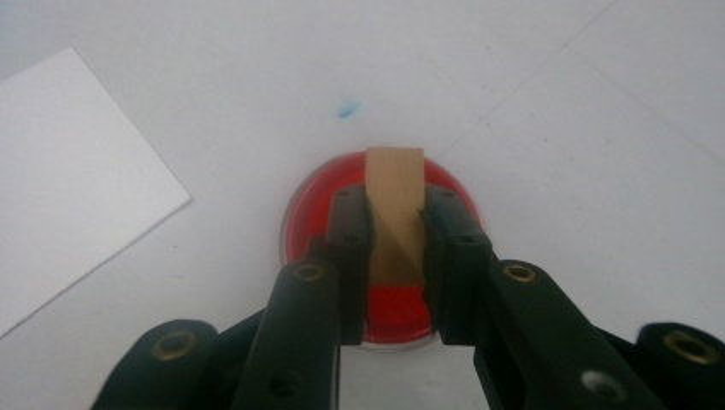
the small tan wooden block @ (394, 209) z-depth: 9 centimetres
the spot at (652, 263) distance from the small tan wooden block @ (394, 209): 14 centimetres
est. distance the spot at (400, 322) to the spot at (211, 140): 11 centimetres
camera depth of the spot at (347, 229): 8 centimetres
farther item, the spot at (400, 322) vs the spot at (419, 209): The spot at (400, 322)
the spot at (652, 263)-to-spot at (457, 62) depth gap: 3 centimetres
